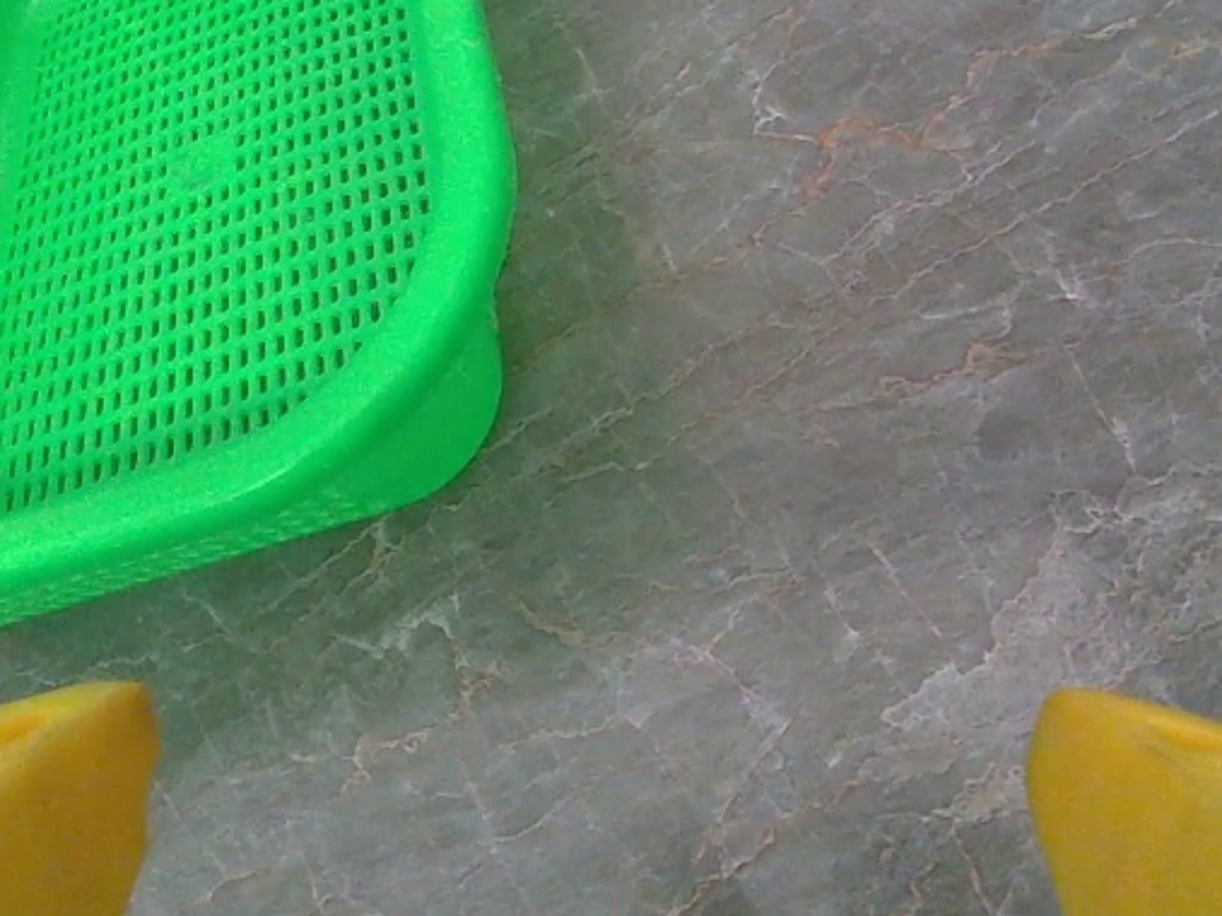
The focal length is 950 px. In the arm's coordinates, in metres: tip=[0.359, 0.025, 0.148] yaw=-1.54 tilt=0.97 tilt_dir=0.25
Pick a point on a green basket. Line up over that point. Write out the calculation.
Green basket: pixel (162, 162)
Spot straight below the gripper: (781, 808)
Gap right in the image ~ -0.204 m
Gap up in the image ~ 0.219 m
Image right, in the arm's axes = (cos(yaw), sin(yaw)) = (cos(-1.54), sin(-1.54)) = (0.031, -1.000)
Image up, in the arm's axes = (-sin(yaw), cos(yaw)) = (1.000, 0.031)
Move = gap right * image right + gap up * image up = -0.204 * (0.031, -1.000) + 0.219 * (1.000, 0.031) = (0.213, 0.211) m
Goal = tip + move = (0.359, 0.025) + (0.213, 0.211) = (0.572, 0.236) m
Length of the move = sqrt(0.213**2 + 0.211**2) = 0.300 m
Lined up to begin with (within 0.02 m)? 0.300 >= 0.02, so no
